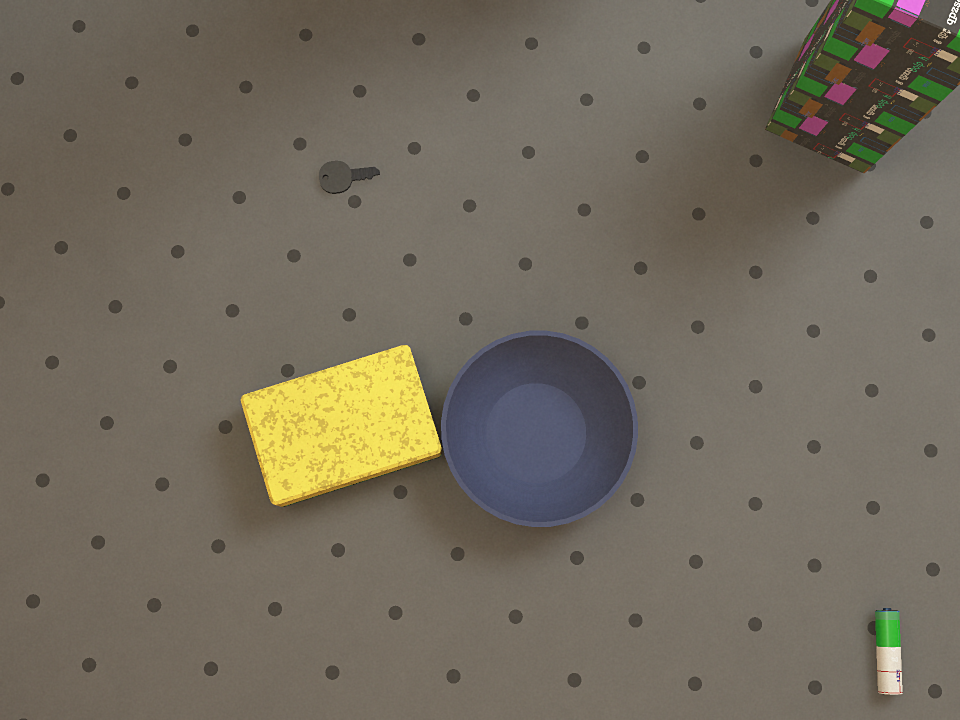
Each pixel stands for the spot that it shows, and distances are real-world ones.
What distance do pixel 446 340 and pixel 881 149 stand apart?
11.55 inches

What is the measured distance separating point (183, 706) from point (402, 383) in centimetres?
23.7

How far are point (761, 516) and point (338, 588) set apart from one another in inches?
10.49

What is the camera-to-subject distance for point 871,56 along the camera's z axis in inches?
28.16

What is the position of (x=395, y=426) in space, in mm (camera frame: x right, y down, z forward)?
(-51, 40, 799)

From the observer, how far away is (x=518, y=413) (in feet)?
2.740

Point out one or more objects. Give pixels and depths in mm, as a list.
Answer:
- bowl [539, 428]: 834 mm
- key [343, 176]: 856 mm

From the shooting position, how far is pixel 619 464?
0.806m

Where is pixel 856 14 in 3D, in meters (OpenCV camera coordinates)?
(0.192, -0.176, 0.681)

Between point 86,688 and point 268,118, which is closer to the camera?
point 86,688

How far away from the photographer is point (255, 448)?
797mm

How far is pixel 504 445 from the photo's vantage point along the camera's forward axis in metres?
0.832

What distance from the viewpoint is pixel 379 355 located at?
0.806 meters

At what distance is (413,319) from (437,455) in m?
0.092

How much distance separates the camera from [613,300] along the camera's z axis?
85.1 centimetres

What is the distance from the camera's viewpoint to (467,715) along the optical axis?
0.812 metres
